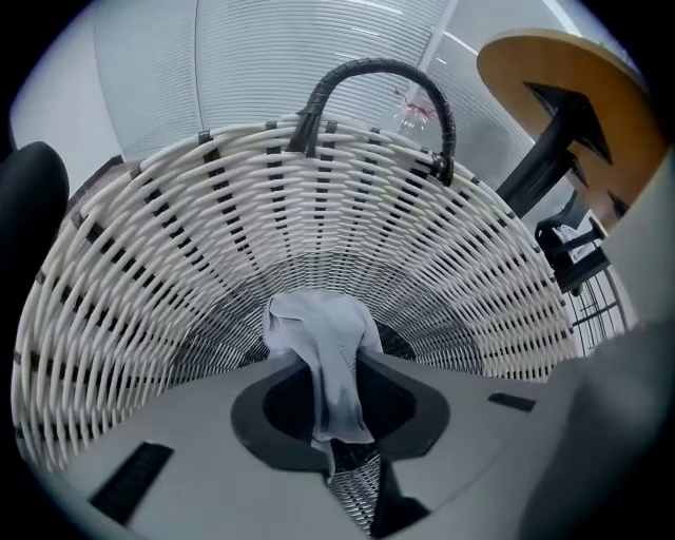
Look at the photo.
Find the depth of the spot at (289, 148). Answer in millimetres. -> Roughly 88 millimetres
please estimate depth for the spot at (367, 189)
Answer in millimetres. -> Roughly 128 millimetres
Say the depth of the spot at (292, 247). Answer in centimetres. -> Roughly 17.1 centimetres
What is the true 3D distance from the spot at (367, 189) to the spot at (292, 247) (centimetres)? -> Roughly 9.8 centimetres
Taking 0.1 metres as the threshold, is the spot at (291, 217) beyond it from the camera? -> Yep
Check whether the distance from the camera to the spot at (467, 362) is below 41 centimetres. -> Yep
